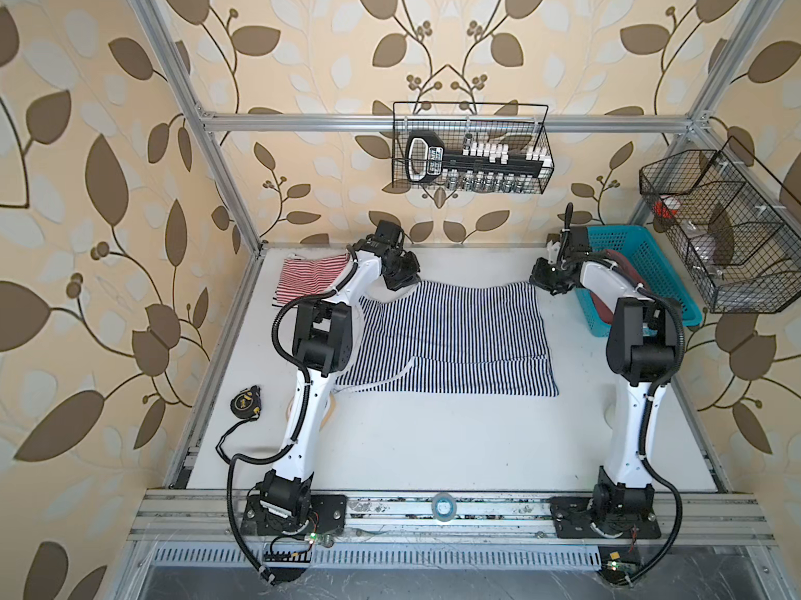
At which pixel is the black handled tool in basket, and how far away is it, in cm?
(427, 160), 85.3 cm
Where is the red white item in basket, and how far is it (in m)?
(672, 203), 0.885 m
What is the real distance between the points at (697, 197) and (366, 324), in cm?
86.0
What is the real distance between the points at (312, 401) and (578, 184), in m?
0.92
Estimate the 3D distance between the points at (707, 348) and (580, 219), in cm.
48.1
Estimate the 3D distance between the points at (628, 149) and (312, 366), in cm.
94.9
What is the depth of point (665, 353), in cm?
60.2
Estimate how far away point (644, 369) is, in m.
0.61
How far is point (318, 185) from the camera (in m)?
1.09
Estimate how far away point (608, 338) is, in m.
0.65
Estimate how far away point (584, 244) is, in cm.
86.9
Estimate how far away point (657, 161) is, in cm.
85.0
